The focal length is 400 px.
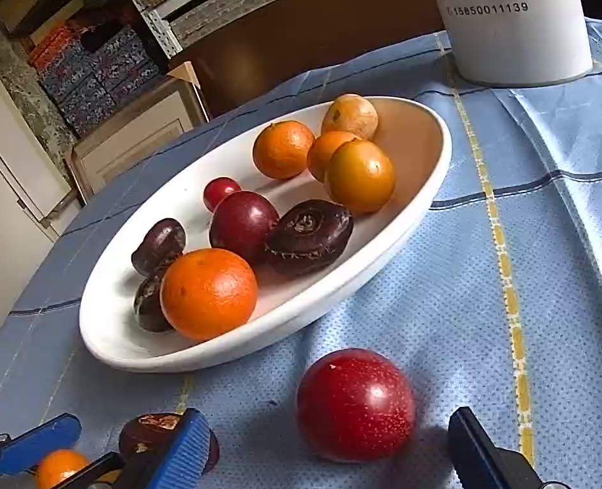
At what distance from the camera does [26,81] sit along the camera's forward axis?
4.021ft

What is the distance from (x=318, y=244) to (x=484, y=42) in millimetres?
251

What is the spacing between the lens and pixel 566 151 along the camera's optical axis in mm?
193

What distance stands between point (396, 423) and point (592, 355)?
7.5 centimetres

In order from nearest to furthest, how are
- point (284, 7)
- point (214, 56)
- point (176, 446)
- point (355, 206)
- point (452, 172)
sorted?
point (176, 446), point (355, 206), point (452, 172), point (284, 7), point (214, 56)

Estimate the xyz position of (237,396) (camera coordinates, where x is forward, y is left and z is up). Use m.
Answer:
(0.166, 0.029, -0.067)

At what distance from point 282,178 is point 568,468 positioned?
252 mm

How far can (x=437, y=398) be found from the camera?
0.400 feet

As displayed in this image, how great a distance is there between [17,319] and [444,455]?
0.529 m

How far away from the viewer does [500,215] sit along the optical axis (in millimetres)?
180

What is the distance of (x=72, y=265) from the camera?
17.32 inches

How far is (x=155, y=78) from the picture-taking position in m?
1.253

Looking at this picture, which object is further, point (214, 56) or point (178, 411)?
point (214, 56)

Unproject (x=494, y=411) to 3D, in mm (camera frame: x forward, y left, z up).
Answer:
(110, -64, -53)

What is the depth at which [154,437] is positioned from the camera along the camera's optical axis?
0.130m

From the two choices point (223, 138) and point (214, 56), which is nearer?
point (223, 138)

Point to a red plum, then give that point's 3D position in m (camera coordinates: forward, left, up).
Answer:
(357, 403), at (0.105, -0.016, -0.045)

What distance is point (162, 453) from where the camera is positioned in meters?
0.085
